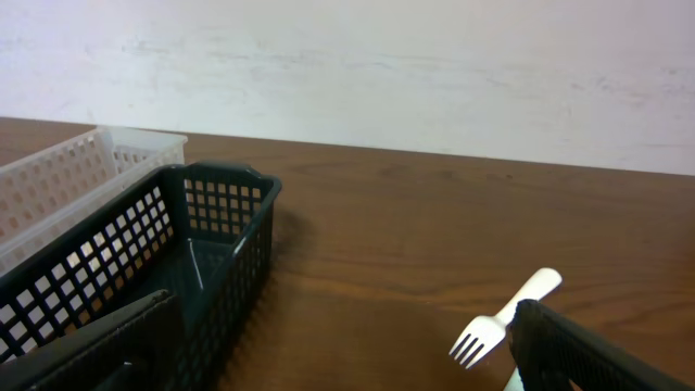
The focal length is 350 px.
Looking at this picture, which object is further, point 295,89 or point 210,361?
point 295,89

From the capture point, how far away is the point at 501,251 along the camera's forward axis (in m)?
0.39

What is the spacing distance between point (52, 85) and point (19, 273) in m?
0.57

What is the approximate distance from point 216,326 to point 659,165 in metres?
0.69

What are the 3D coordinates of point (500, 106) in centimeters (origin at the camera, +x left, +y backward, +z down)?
(-24.0, -54.2, -13.4)

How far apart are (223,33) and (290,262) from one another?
38.1 centimetres

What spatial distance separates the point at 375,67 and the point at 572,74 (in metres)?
0.29

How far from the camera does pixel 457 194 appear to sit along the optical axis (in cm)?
49.2

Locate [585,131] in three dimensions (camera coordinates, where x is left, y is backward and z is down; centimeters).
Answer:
(-37.9, -54.8, -9.7)

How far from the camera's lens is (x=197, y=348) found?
0.699ft

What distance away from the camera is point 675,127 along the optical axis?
0.53 m

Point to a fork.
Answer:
(505, 318)

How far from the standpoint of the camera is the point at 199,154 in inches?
22.36

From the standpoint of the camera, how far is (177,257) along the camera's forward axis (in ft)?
1.16

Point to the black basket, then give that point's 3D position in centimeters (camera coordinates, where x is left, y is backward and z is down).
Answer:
(142, 273), at (18.6, -32.3, 7.3)

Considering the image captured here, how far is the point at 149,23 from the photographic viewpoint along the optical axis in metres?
0.54

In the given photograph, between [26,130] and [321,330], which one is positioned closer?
[321,330]

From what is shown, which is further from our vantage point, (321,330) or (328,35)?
(328,35)

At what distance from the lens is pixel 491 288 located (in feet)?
1.11
